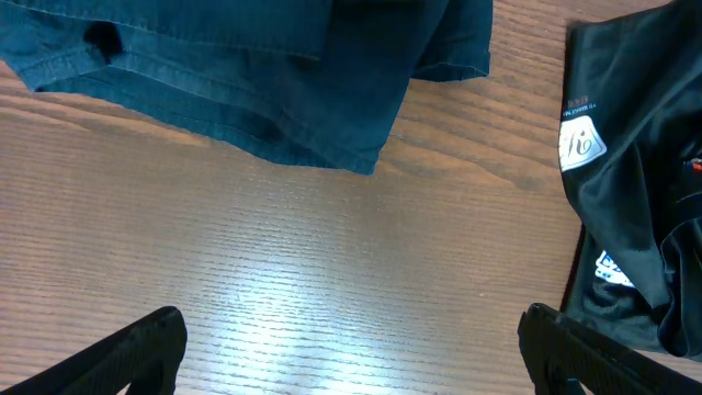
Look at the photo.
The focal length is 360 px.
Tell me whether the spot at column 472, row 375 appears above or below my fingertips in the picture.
Below.

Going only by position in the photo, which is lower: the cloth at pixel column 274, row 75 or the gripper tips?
The gripper tips.

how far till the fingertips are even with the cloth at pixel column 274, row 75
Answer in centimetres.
14.8cm.

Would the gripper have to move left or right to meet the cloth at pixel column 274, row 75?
Left.

